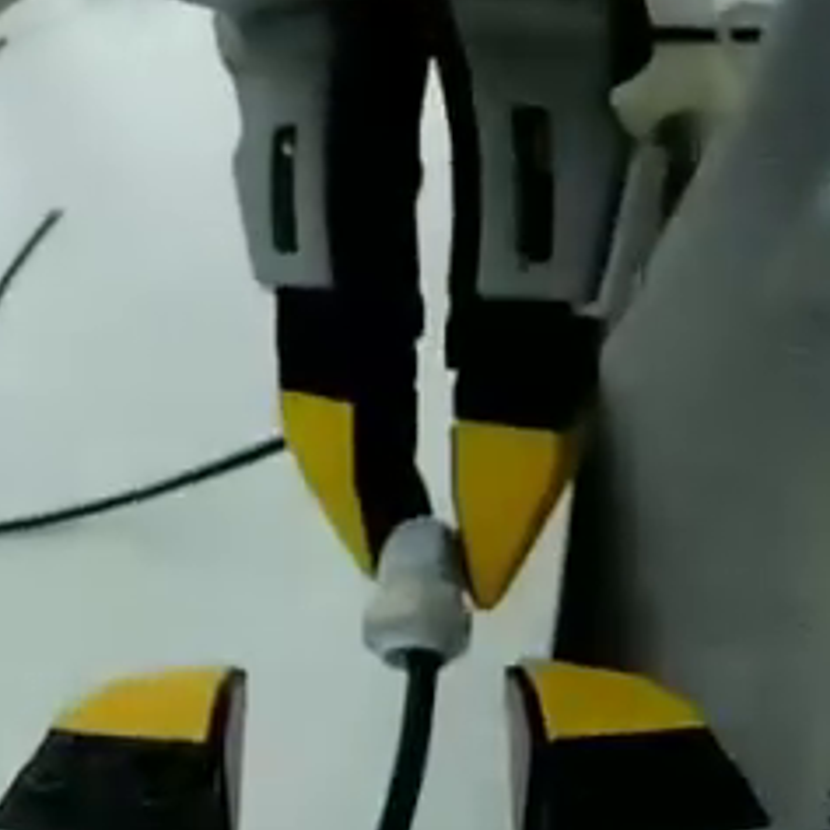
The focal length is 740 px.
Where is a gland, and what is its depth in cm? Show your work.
Pixel: (415, 593)
Edges: (372, 590), (467, 590)
Size in the image = 467 − 372 = 95 px
Physical size ≈ 1.8 cm
Distance = focal length × physical size ÷ size in the image = 740 × 1.8 ÷ 95 = 14.0 cm
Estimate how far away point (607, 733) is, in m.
0.082
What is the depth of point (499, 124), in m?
0.115
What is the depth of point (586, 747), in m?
0.079
